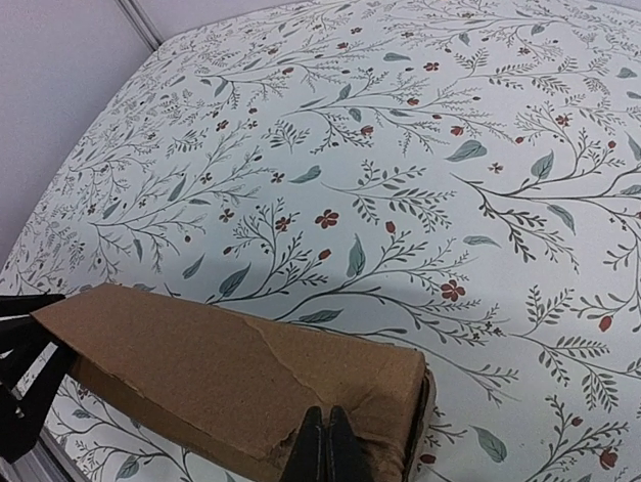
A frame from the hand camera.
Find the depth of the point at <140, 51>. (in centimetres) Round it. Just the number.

66

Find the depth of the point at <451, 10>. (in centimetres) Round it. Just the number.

36

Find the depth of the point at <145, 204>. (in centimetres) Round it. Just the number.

35

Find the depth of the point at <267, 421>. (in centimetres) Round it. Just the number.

10

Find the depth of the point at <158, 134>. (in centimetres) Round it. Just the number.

42

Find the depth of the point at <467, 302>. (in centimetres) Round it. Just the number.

19

